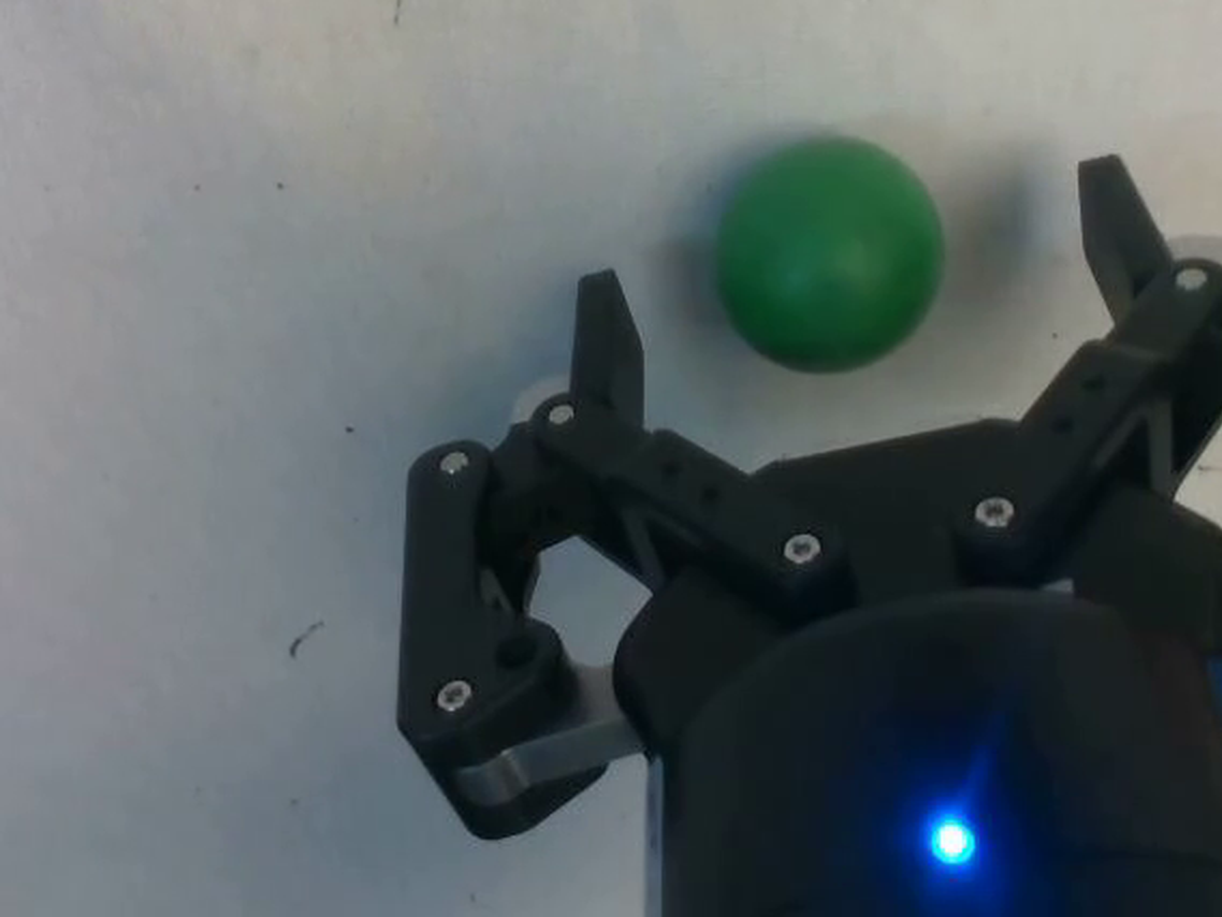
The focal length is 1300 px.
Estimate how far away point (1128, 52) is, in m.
0.241
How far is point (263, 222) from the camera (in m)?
0.251
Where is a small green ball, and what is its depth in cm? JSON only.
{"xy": [827, 254], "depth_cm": 21.9}
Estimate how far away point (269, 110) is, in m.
0.237
